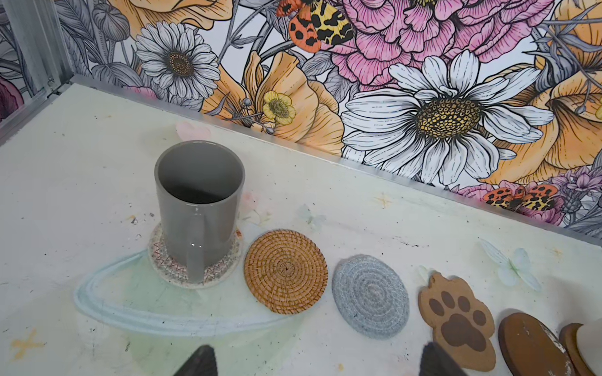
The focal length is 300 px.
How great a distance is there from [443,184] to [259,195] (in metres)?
0.390

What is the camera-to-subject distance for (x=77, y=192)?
381 mm

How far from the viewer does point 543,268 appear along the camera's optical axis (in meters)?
0.520

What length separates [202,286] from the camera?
0.341m

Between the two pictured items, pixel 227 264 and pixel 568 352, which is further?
pixel 568 352

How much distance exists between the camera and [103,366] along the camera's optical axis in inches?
11.12

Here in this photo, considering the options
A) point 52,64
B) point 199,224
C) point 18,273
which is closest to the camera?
point 199,224

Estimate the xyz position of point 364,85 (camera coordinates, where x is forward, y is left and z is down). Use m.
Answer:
(0.480, -0.103, -0.155)

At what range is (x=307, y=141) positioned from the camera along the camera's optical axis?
0.571 meters

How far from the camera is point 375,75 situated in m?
0.465

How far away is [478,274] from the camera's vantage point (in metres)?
0.469

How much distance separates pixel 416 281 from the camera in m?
0.429

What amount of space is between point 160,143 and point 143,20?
0.170 meters

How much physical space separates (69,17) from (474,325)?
0.723 metres

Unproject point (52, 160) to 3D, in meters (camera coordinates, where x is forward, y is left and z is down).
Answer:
(0.399, 0.312, -0.032)

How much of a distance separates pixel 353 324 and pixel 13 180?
1.409 feet

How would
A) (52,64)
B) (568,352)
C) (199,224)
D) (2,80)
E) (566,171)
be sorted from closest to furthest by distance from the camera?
(199,224), (568,352), (2,80), (52,64), (566,171)

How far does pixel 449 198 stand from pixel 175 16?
560 mm

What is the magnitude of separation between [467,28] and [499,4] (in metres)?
0.042

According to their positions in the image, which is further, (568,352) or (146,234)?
(568,352)

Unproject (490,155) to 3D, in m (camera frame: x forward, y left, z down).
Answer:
(0.539, -0.357, -0.057)

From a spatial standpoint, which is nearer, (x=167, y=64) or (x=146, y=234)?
(x=146, y=234)

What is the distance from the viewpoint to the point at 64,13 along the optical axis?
469 millimetres
